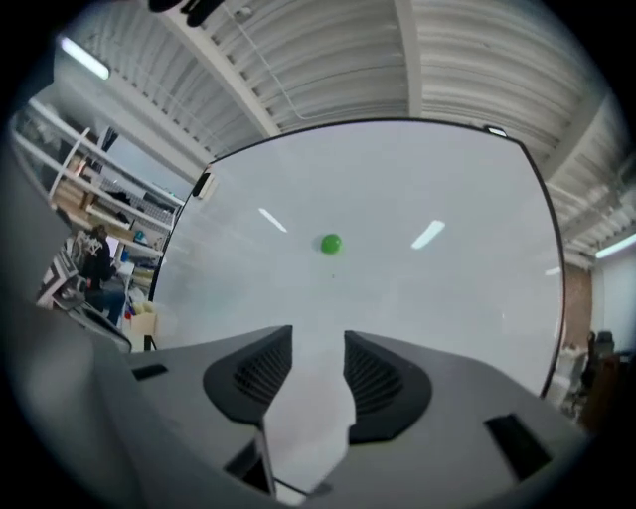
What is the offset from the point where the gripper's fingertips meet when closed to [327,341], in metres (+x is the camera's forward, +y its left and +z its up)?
(0.087, -0.022, -0.071)

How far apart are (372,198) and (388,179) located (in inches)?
1.97

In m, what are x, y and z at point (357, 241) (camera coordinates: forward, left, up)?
(0.222, -0.061, 0.018)

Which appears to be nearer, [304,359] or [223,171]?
[304,359]

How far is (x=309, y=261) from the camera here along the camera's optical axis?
0.785ft

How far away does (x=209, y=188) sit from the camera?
0.49 m

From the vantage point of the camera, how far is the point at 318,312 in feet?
0.69

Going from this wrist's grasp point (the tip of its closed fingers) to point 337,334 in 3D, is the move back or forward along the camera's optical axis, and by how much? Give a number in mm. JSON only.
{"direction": "forward", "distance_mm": 85}

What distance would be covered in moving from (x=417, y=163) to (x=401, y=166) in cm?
3.2

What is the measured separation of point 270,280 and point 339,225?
0.15 m

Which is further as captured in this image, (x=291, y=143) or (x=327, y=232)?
(x=291, y=143)

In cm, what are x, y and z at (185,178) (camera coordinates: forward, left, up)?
(236.4, 276.4, 156.9)

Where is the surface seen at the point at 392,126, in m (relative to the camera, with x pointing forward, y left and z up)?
(0.272, -0.178, 0.299)

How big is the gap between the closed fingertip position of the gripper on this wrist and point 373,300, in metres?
0.12

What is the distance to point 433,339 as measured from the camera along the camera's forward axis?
0.15 meters

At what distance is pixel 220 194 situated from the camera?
1.426 feet

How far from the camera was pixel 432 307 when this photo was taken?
158 millimetres

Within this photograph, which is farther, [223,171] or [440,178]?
[223,171]

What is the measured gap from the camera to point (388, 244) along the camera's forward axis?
203 mm

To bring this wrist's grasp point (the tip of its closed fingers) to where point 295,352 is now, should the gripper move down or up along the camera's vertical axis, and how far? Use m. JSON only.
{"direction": "down", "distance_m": 0.098}

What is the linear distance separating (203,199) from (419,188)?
67.8cm

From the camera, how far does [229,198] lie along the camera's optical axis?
1.308 ft

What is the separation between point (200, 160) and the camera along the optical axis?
2097 mm

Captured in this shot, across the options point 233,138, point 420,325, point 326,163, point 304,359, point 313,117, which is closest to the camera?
point 420,325

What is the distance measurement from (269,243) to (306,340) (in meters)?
0.18

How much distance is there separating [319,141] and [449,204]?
32.6 cm

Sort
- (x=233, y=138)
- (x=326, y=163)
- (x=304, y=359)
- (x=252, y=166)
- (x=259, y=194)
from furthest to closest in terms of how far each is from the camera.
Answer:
(x=233, y=138) → (x=252, y=166) → (x=259, y=194) → (x=326, y=163) → (x=304, y=359)
